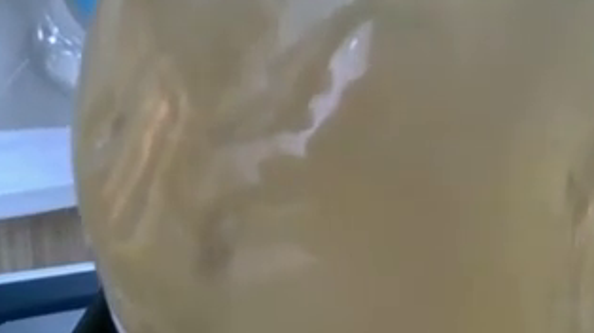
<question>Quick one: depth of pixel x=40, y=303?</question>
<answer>about 15.9 cm</answer>
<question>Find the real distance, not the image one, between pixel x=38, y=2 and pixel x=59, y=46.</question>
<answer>about 3.1 cm</answer>
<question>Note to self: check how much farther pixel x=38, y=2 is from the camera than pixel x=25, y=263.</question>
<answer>about 6.8 cm</answer>
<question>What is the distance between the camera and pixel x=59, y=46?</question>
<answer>about 28.4 cm</answer>
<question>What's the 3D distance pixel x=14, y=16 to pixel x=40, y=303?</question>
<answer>about 17.7 cm</answer>
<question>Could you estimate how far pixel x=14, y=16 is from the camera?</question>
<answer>about 28.8 cm</answer>
